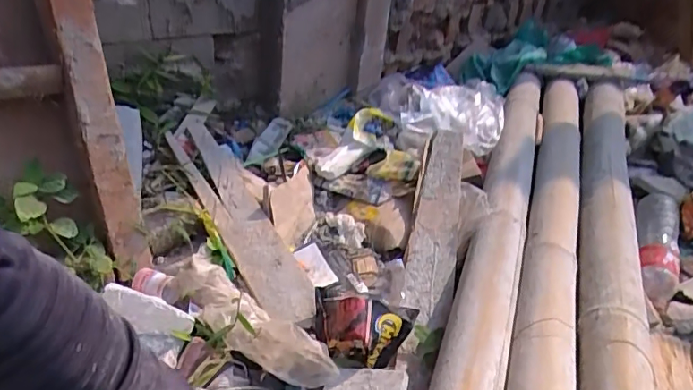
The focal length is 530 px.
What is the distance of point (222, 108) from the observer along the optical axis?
112.2cm

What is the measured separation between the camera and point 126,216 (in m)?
0.725

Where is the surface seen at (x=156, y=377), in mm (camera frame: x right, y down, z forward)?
(-138, 132, 381)

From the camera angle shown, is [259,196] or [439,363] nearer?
[439,363]

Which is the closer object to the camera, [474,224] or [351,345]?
[351,345]

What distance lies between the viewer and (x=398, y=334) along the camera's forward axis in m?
0.675

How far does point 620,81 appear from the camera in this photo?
1275 millimetres

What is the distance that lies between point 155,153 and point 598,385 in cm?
79.7

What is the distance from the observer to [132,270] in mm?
723

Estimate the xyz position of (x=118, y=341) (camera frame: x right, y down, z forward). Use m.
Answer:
(-0.157, 0.101, 0.363)

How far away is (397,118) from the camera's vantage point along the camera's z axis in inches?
39.11

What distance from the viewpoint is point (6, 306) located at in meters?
0.304

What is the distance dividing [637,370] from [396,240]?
382mm

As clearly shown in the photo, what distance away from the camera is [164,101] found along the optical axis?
1.066 m

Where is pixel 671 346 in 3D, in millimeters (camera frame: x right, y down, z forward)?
(486, 227, 788)

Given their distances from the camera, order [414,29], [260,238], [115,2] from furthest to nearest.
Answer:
[414,29], [115,2], [260,238]

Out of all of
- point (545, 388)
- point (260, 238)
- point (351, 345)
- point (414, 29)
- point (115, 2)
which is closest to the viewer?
point (545, 388)

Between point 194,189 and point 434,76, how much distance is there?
1.961ft

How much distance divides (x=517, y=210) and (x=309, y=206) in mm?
350

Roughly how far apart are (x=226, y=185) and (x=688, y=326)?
769 millimetres

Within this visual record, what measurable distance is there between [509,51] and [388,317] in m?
0.927

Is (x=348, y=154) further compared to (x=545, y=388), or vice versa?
(x=348, y=154)

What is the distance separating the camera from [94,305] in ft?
1.169
